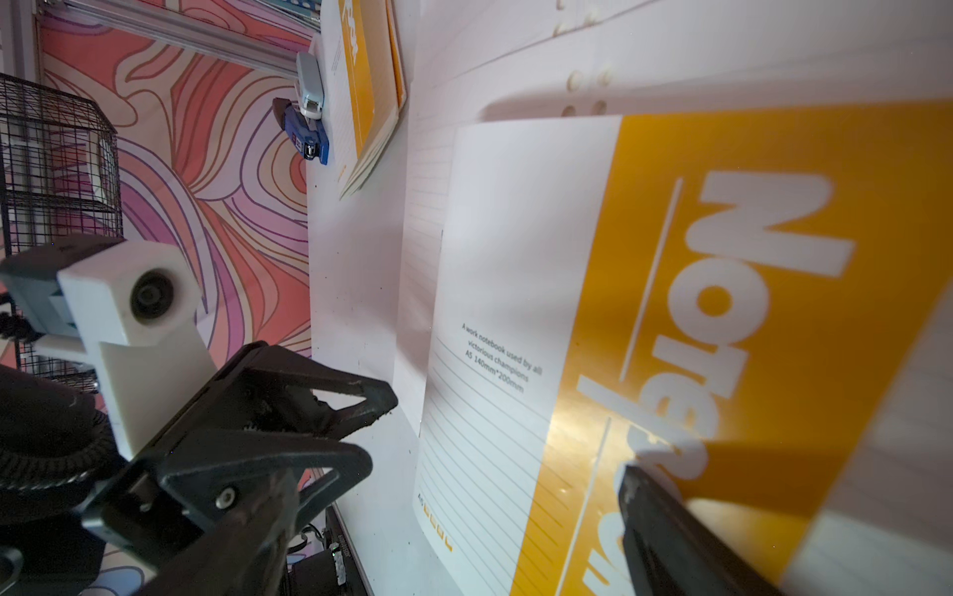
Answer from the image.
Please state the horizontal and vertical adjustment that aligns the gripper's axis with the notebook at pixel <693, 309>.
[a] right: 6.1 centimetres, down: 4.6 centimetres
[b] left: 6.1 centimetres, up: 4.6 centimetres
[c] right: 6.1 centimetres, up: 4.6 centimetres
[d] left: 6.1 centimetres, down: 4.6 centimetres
c
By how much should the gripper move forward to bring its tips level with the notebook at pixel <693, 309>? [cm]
1.6 centimetres
